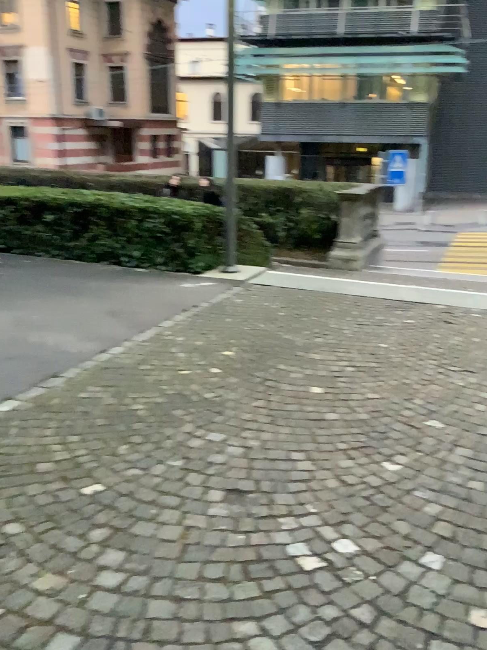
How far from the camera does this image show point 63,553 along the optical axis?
241 centimetres

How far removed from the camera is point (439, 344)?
16.3ft

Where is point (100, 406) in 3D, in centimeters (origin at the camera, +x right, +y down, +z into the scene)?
(-82, 47, 374)

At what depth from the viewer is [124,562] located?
2370 mm

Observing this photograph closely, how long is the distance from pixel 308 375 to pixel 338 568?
2.03 metres

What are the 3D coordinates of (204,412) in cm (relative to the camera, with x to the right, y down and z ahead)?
(-22, 50, 371)

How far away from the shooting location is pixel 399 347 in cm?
490

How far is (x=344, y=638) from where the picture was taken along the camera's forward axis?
2.03 m

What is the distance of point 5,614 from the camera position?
210 cm

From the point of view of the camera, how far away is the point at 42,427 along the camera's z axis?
3.45 metres

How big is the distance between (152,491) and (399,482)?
3.71 feet

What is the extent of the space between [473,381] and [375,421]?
1.00 meters

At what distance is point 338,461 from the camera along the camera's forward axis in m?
3.18

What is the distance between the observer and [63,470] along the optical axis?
301cm

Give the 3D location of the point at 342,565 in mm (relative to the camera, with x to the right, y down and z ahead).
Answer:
(364, 887, 2386)

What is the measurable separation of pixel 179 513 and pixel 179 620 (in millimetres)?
630
